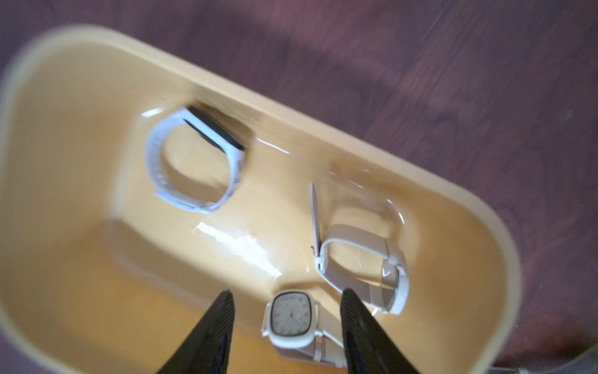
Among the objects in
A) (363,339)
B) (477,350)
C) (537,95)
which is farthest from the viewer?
(537,95)

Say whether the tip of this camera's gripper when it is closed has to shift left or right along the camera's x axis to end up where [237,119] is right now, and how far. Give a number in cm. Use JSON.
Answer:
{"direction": "left", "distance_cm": 3.6}

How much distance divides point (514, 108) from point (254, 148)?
17.2 centimetres

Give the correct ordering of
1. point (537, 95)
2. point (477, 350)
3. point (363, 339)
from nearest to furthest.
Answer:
point (363, 339) → point (477, 350) → point (537, 95)

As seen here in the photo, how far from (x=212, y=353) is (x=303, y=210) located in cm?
9.5

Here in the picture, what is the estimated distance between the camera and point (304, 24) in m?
0.134

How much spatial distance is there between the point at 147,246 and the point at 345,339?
156 mm

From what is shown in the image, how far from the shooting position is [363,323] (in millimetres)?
72

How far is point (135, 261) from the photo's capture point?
0.167m

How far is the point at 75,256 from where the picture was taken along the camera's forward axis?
0.139 m

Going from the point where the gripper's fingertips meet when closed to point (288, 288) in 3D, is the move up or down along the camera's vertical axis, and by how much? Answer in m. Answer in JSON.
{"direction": "down", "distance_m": 0.025}

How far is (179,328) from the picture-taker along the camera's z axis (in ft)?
0.524

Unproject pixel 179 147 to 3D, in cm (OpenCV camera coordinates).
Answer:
(-7.8, -2.4, 14.9)

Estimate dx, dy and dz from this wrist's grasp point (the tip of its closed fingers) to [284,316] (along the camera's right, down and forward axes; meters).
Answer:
(-0.004, 0.032, 0.046)

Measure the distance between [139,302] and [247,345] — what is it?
88 mm

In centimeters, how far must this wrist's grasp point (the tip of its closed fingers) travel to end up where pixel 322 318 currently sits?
6.7

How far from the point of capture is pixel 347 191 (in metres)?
0.148

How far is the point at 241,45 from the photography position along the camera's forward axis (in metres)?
0.138

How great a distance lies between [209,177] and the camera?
0.151 m

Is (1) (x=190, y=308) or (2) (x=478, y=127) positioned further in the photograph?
(1) (x=190, y=308)

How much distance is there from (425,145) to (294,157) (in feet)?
0.294

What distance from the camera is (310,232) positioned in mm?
154

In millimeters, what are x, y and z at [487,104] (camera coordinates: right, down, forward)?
(129, -49, 136)

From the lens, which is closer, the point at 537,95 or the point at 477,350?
the point at 477,350

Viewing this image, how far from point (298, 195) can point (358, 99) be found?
7.3 cm

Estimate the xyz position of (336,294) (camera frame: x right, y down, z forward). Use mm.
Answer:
(36, 79, 162)
